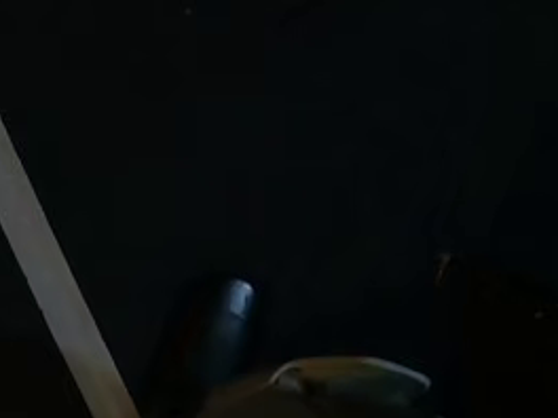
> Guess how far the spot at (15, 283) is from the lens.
62.0 centimeters.
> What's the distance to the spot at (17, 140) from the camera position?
61.2 centimeters.
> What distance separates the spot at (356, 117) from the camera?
68.0 centimeters.
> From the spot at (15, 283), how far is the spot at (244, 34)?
25.5 centimeters.
